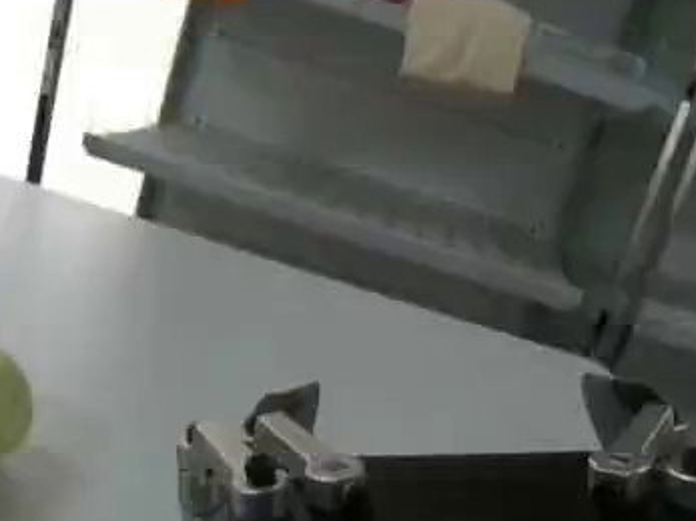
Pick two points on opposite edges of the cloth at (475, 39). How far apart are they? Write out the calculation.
True span ~ 19.0 cm
Edges: (408, 25), (522, 50)
Span in the image = sqrt((522 - 408)**2 + (50 - 25)**2) = 117 px
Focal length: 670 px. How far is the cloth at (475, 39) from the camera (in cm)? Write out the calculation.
Depth = focal length * true span / span in the image = 670 * 19.0 / 117 = 108.8 cm
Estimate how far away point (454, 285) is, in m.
1.529
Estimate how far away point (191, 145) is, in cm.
130.5
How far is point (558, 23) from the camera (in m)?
1.468
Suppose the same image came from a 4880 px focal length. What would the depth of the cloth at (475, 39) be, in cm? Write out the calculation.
Depth = focal length * true span / span in the image = 4880 * 19.0 / 117 = 792.5 cm
